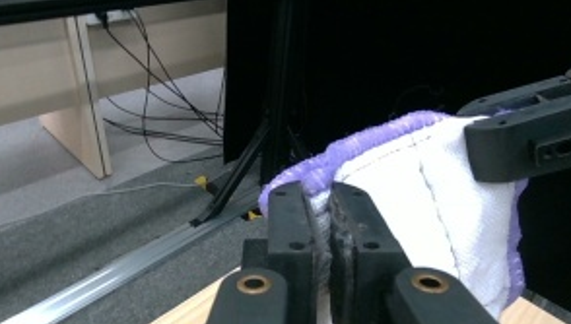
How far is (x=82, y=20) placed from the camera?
4.215 feet

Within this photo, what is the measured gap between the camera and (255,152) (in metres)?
1.473

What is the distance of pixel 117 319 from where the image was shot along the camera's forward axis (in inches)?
43.08

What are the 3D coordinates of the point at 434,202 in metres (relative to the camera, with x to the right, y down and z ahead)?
(0.051, 0.014, 0.145)

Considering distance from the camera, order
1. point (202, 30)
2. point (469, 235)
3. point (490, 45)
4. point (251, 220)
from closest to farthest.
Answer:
point (469, 235)
point (490, 45)
point (251, 220)
point (202, 30)

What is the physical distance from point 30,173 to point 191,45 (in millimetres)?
771

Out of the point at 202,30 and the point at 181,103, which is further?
the point at 181,103

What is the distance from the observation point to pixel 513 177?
0.149m

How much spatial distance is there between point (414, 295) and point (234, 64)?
129.8 cm

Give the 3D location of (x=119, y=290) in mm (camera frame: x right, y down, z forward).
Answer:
(-472, 365, 1172)

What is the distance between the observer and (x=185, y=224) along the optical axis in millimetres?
1426

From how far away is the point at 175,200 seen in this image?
1.521 m

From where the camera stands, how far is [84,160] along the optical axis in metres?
1.619

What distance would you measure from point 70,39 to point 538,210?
1351mm

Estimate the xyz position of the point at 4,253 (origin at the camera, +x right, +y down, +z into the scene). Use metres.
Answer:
(-0.842, 0.274, 1.235)

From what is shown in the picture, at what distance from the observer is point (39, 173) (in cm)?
156.6

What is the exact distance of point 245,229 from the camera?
1.436m

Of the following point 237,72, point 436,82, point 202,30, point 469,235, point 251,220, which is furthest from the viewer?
point 202,30

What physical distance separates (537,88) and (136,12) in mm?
1441

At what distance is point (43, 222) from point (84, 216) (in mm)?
124

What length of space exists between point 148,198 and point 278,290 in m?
1.532

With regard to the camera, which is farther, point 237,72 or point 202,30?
point 202,30

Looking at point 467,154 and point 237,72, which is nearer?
point 467,154
